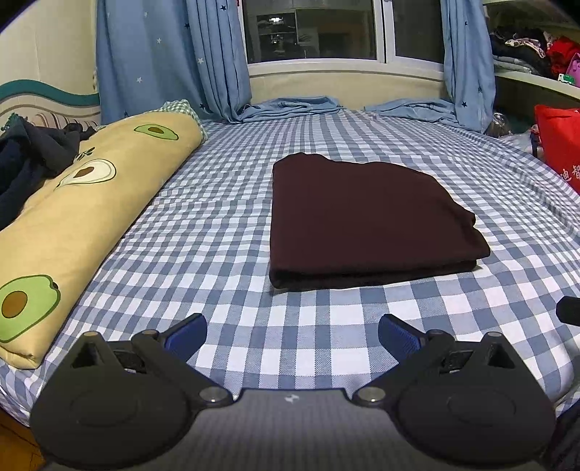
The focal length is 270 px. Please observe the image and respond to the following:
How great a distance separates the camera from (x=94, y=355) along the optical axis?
0.072m

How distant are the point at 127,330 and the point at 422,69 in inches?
66.22

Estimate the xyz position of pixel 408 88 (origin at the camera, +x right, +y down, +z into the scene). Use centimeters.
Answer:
(65.0, -91.4, 118.9)

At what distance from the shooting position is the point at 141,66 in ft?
3.341

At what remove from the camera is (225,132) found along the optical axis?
3.304ft

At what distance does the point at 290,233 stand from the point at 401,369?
0.804ft

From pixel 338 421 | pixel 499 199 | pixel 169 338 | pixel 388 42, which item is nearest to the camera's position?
pixel 338 421

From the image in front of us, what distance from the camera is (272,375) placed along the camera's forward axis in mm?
204

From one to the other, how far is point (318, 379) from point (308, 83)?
4.658 feet

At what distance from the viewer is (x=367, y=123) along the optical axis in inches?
38.20

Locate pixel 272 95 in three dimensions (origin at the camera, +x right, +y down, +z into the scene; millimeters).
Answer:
(-100, -829, 1245)

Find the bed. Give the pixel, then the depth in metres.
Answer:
(232, 225), 0.405 metres

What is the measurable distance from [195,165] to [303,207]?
0.466 metres

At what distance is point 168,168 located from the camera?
0.590 m

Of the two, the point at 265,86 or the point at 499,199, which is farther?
the point at 265,86

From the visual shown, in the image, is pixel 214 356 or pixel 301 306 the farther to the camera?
pixel 301 306

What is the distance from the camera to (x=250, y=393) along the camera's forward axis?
6.0 cm

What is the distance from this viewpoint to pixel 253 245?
357 mm
